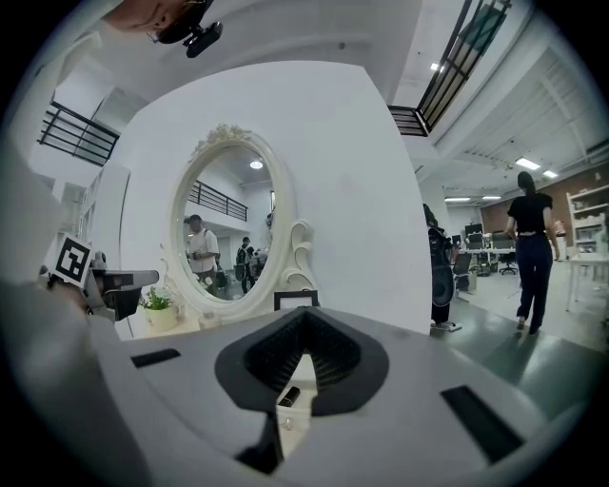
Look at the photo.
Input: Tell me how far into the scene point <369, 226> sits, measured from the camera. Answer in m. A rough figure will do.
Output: about 0.39 m
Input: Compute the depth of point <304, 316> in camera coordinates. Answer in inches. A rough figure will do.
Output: about 4 in
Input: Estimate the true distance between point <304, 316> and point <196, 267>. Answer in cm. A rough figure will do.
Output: about 55 cm
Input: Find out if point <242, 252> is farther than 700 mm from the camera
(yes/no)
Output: no
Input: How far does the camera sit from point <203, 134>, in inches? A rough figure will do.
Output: about 20 in
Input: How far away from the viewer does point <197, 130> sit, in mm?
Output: about 512 mm
